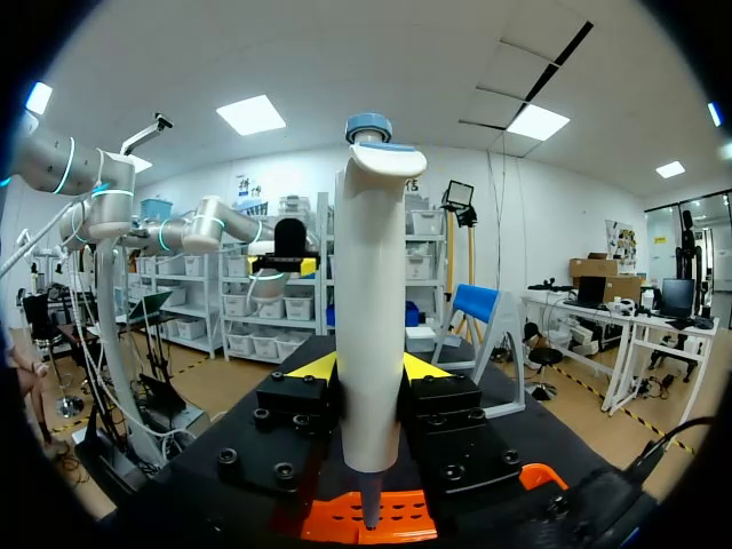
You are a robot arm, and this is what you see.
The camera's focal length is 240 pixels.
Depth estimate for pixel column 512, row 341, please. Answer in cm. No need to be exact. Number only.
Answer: 39
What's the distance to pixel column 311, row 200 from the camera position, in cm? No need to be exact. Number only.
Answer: 279
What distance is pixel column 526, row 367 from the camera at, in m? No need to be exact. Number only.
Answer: 2.05
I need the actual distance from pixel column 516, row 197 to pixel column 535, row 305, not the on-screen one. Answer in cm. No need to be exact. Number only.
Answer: 144
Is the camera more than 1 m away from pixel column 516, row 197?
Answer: Yep.
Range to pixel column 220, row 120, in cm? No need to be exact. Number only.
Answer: 188
